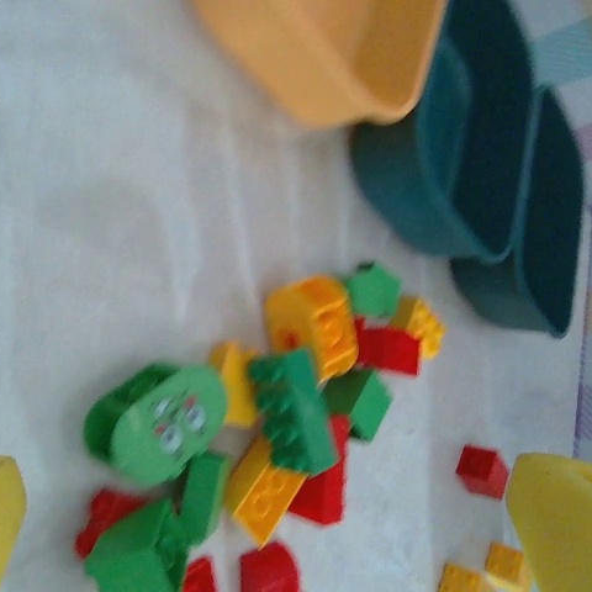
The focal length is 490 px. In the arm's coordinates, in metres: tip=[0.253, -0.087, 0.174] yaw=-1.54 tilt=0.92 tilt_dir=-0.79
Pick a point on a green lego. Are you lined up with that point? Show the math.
Green lego: pixel (139, 554)
Where the gripper would land, going straight down: (12, 414)
Error right in the picture ≈ 0.036 m
Error up in the picture ≈ -0.053 m
Picture right, in the arm's axes = (cos(yaw), sin(yaw)) = (cos(-1.54), sin(-1.54)) = (0.031, -1.000)
Picture up, in the arm's axes = (-sin(yaw), cos(yaw)) = (1.000, 0.031)
Move = error right · picture right + error up · picture up = 0.036 · (0.031, -1.000) + (-0.053) · (1.000, 0.031) = (-0.052, -0.038) m
Goal = tip + move = (0.253, -0.087) + (-0.052, -0.038) = (0.201, -0.125) m
Distance to move = √((-0.052)² + (-0.038)²) = 0.064 m
Lined up (within 0.02 m)? 0.064 ≥ 0.02, so no
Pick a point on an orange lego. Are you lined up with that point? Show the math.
Orange lego: pixel (307, 313)
Where the gripper would land, going straight down: (12, 414)
Error right in the picture ≈ 0.137 m
Error up in the picture ≈ 0.047 m
Picture right, in the arm's axes = (cos(yaw), sin(yaw)) = (cos(-1.54), sin(-1.54)) = (0.031, -1.000)
Picture up, in the arm's axes = (-sin(yaw), cos(yaw)) = (1.000, 0.031)
Move = error right · picture right + error up · picture up = 0.137 · (0.031, -1.000) + 0.047 · (1.000, 0.031) = (0.051, -0.136) m
Goal = tip + move = (0.253, -0.087) + (0.051, -0.136) = (0.304, -0.223) m
Distance to move = √(0.051² + (-0.136)²) = 0.145 m
Lined up (within 0.02 m)? 0.145 ≥ 0.02, so no
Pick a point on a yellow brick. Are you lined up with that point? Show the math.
Yellow brick: pixel (231, 360)
Where the gripper would land, going straight down: (12, 414)
Error right in the picture ≈ 0.104 m
Error up in the picture ≈ 0.022 m
Picture right, in the arm's axes = (cos(yaw), sin(yaw)) = (cos(-1.54), sin(-1.54)) = (0.031, -1.000)
Picture up, in the arm's axes = (-sin(yaw), cos(yaw)) = (1.000, 0.031)
Move = error right · picture right + error up · picture up = 0.104 · (0.031, -1.000) + 0.022 · (1.000, 0.031) = (0.025, -0.103) m
Goal = tip + move = (0.253, -0.087) + (0.025, -0.103) = (0.278, -0.190) m
Distance to move = √(0.025² + (-0.103)²) = 0.106 m
Lined up (within 0.02 m)? 0.106 ≥ 0.02, so no
